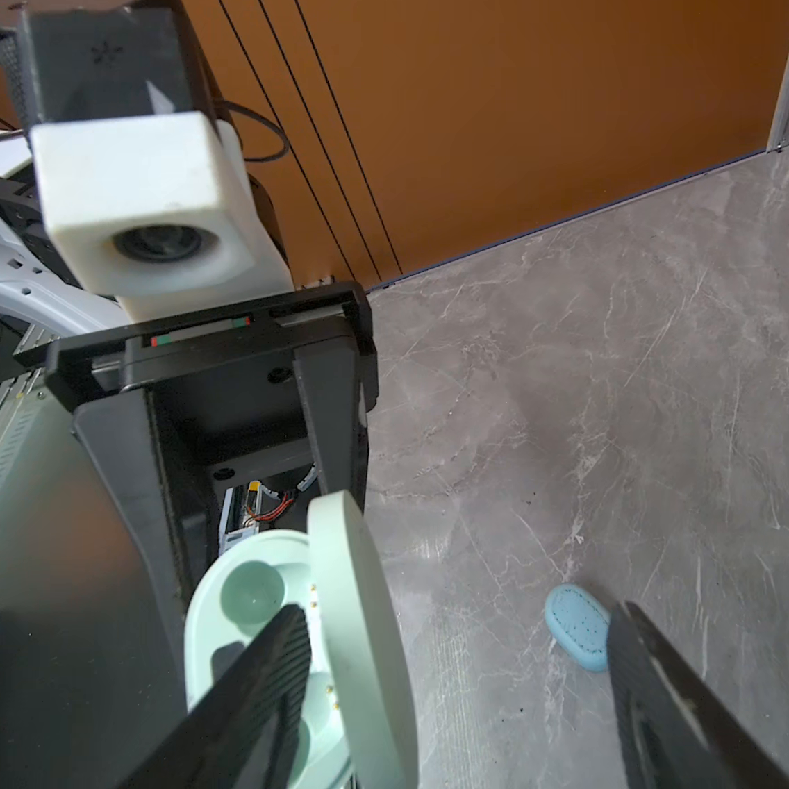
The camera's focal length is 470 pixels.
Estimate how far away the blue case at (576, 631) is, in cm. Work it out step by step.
Physical span: about 4.0 cm
Edges: (561, 647), (602, 606)
Span in the image = sqrt((602 - 561)^2 + (647 - 606)^2) = 58 px
Depth = focal length * physical span / span in the image = 470 * 4.0 / 58 = 32.4 cm
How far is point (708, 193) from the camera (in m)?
0.635
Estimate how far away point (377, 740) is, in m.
0.083
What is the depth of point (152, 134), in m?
0.087
